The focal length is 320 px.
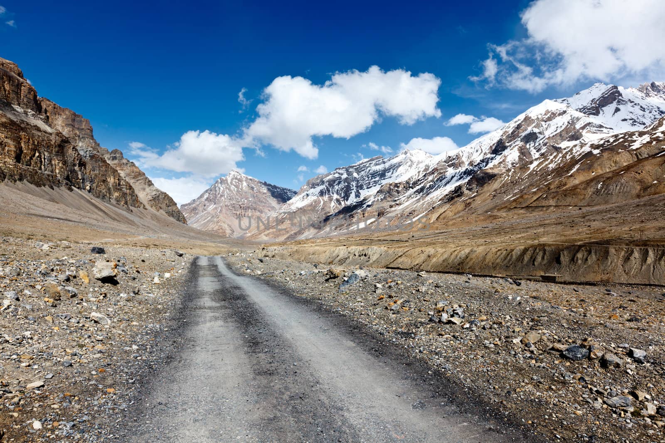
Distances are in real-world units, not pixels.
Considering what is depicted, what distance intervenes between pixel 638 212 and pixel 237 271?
79765 mm

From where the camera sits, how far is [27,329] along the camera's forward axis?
28.5 ft

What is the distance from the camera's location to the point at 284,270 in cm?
2927

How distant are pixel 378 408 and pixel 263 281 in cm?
1886

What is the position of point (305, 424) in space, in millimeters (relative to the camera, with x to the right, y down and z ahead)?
(-508, 3801, 5906)

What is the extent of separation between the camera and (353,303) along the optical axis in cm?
1520

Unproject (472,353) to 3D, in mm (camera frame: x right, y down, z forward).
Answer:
(3946, 3741, 8930)

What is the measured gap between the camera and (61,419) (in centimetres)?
559

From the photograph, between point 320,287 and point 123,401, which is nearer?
point 123,401

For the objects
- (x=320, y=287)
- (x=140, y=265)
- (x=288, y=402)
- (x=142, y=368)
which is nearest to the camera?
(x=288, y=402)

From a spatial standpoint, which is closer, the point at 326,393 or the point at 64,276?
the point at 326,393

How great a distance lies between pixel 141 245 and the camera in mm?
71625

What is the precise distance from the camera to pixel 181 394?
6852 mm

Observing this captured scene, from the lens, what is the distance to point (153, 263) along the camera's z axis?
27391 mm

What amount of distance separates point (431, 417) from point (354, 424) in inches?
60.8

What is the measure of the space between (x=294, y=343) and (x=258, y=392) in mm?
3214

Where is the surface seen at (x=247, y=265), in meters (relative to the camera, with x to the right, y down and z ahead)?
(-9.52, 4.89, 35.44)

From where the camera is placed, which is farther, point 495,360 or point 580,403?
point 495,360

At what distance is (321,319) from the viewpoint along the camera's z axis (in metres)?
13.0

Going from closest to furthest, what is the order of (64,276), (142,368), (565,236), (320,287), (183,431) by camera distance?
(183,431) < (142,368) < (64,276) < (320,287) < (565,236)

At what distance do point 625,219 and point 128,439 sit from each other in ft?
264

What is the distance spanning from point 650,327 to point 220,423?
1321 centimetres

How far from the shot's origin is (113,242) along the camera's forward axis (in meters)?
75.8
